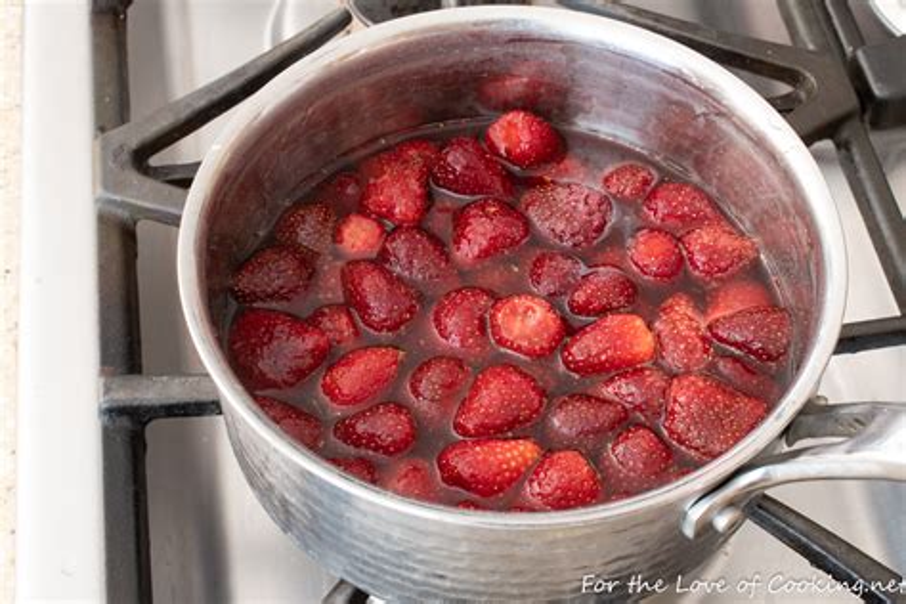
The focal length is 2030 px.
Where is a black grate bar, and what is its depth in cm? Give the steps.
Pixel: (188, 119)
Endpoints: (100, 199), (345, 10)
Apparent span = √((345 − 100)² + (199 − 10)²) = 309 px
Real span ≈ 10.4 cm
Depth = focal length × real span / apparent span = 2030 × 10.4 / 309 = 68.3 cm
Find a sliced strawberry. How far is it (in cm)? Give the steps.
Pixel: (486, 463)
Endpoints: (440, 471), (539, 455)
Apparent span = √((539 − 440)² + (471 − 455)²) = 100 px
Real span ≈ 3.0 cm
Depth = focal length × real span / apparent span = 2030 × 3.0 / 100 = 60.9 cm
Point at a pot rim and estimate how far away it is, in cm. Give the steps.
Pixel: (585, 35)
Endpoints: (178, 253), (843, 247)
Apparent span = √((843 − 178)² + (253 − 247)²) = 665 px
Real span ≈ 20.6 cm
Depth = focal length × real span / apparent span = 2030 × 20.6 / 665 = 62.9 cm
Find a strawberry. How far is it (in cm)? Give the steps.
Pixel: (708, 415)
Endpoints: (666, 411), (761, 419)
Apparent span = √((761 − 666)² + (419 − 411)²) = 95 px
Real span ≈ 2.9 cm
Depth = focal length × real span / apparent span = 2030 × 2.9 / 95 = 62.0 cm
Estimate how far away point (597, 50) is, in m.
0.674
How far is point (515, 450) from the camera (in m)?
0.614
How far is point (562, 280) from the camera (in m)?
0.663
